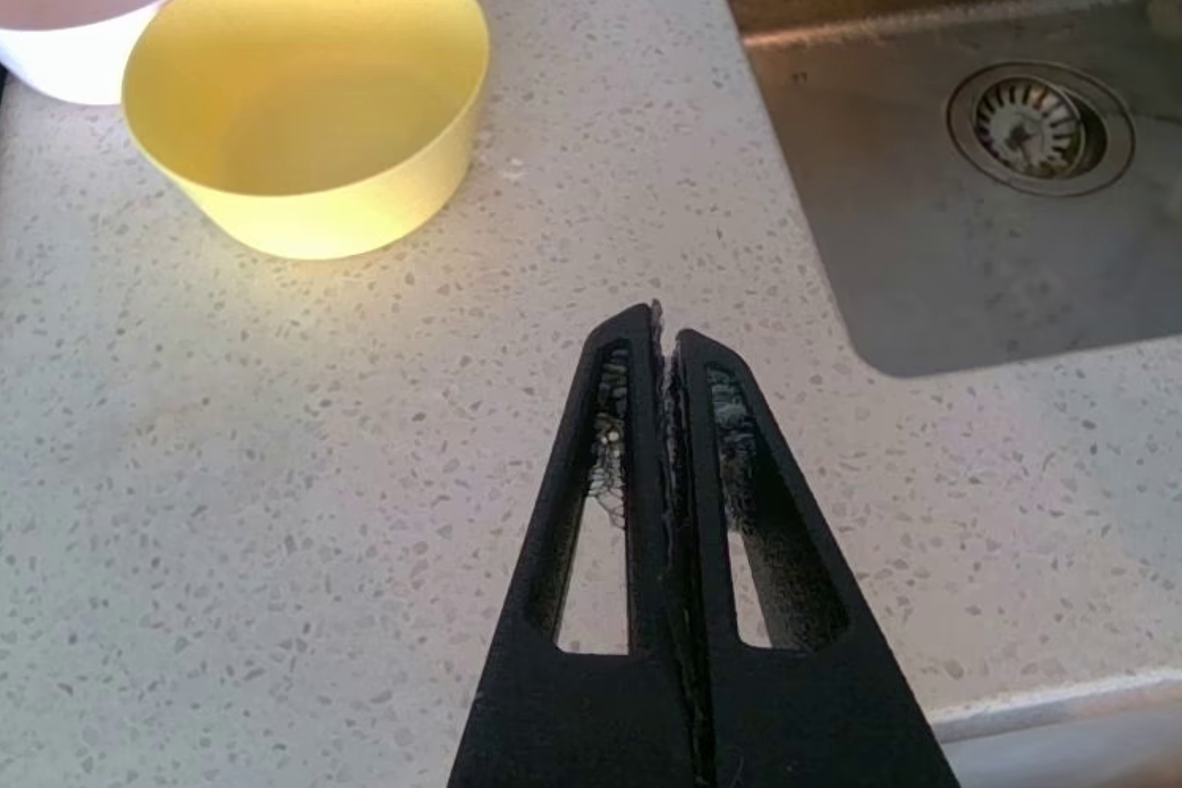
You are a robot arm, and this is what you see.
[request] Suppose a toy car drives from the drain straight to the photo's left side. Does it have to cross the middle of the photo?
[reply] yes
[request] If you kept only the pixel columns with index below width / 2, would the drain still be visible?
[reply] no
